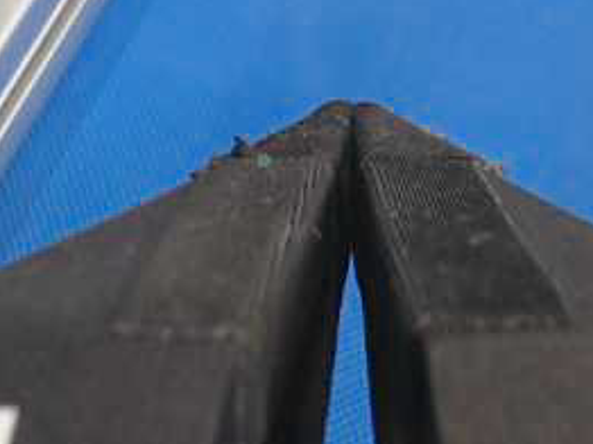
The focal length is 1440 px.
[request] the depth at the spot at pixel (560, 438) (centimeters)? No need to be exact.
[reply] approx. 7 centimeters
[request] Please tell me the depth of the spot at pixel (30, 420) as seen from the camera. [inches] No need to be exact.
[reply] approx. 3 inches
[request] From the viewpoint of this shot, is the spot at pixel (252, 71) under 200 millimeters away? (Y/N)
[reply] N
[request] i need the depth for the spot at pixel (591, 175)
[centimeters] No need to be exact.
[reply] approx. 26 centimeters
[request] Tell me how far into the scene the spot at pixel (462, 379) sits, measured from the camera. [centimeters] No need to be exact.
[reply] approx. 7 centimeters
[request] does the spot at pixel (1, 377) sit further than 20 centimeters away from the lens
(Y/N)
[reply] N
